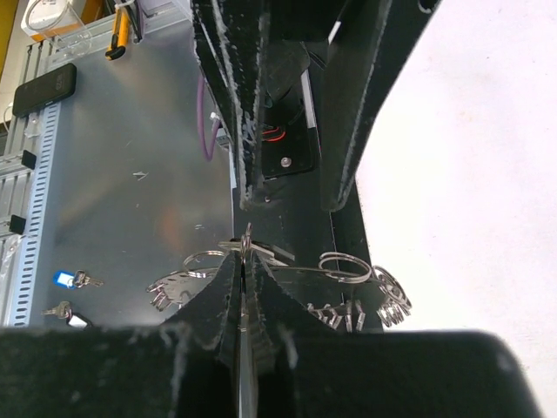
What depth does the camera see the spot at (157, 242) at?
20.5 in.
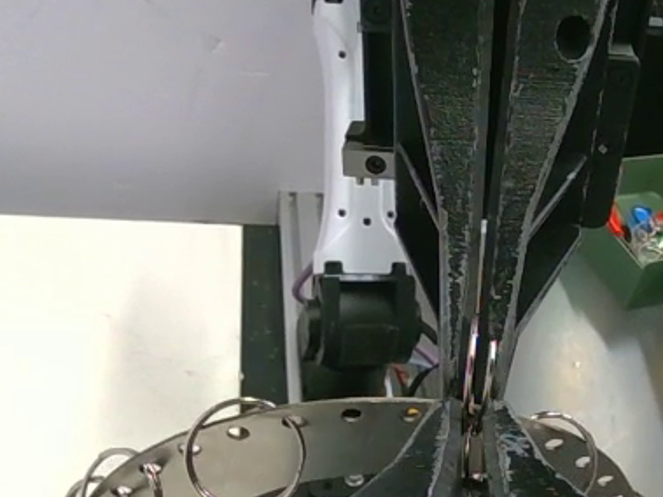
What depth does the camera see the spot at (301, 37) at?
31.0 in.
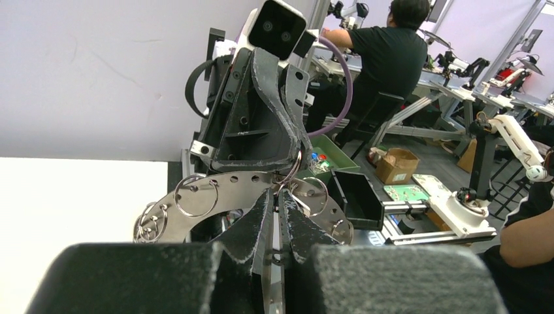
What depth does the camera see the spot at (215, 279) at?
1.3 in.
